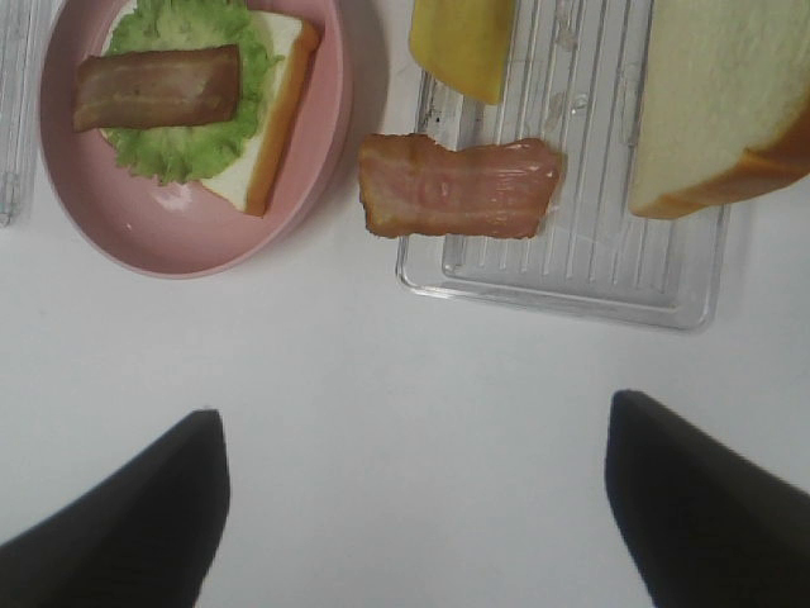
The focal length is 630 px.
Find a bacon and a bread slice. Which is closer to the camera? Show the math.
Bacon: pixel (420, 189), depth: about 28.5 cm
Bread slice: pixel (724, 136), depth: about 20.8 cm
Compare the depths: 20.8 < 28.5
Answer: bread slice
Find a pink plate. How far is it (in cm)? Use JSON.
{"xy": [172, 231], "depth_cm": 38.1}
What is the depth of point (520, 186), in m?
0.303
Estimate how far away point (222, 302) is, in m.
0.378
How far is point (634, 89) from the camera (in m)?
0.303
